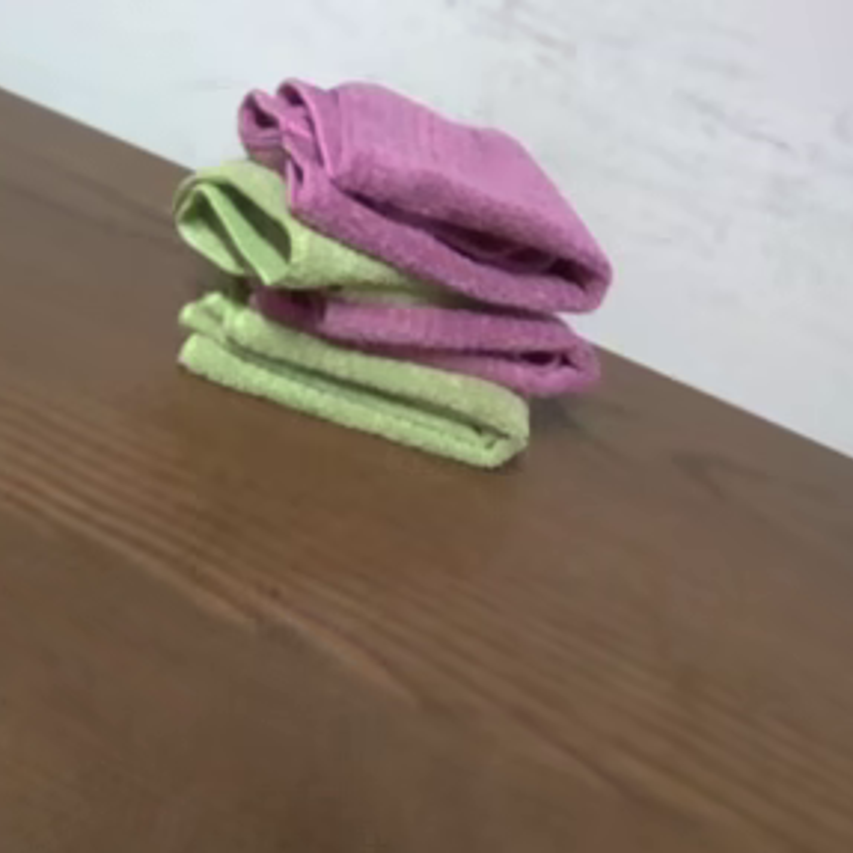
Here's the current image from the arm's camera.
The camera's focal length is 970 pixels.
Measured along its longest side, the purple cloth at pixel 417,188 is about 17.0 centimetres.
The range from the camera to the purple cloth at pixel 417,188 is 38.5 centimetres.
